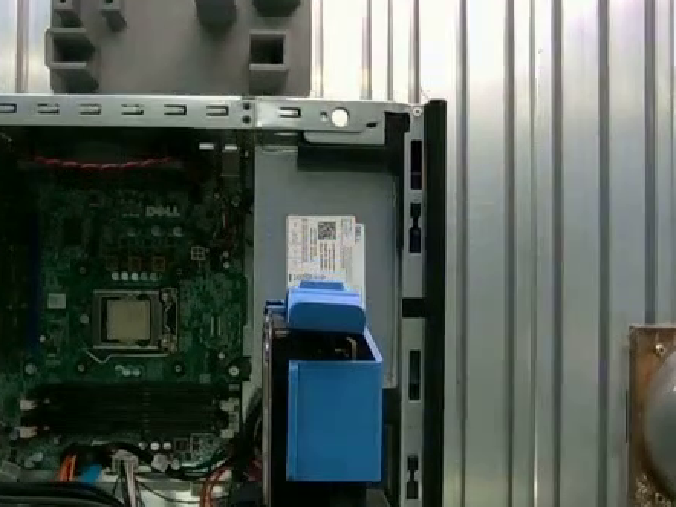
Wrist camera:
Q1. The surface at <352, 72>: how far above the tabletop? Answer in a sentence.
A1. Measured up from the tabletop, the surface at <352, 72> is at 0.0 cm.

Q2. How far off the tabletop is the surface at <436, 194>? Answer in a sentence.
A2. Relative to the tabletop, the height of the surface at <436, 194> is 17.0 cm.

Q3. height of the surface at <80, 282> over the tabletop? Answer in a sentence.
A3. The surface at <80, 282> is 1.7 cm above the tabletop.

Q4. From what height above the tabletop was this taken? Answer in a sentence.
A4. The camera is 48.7 cm above the tabletop.

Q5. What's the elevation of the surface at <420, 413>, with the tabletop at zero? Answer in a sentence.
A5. Measured up from the tabletop, the surface at <420, 413> is at 16.9 cm.

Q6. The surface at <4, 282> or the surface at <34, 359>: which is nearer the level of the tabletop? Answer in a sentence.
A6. The one that's lower is the surface at <34, 359>.

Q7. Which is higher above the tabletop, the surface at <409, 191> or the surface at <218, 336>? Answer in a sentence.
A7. The one that's higher is the surface at <409, 191>.

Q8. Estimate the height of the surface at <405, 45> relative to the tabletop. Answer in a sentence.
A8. Measured up from the tabletop, the surface at <405, 45> is at 0.0 cm.

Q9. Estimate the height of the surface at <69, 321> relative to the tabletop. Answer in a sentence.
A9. Measured up from the tabletop, the surface at <69, 321> is at 1.7 cm.

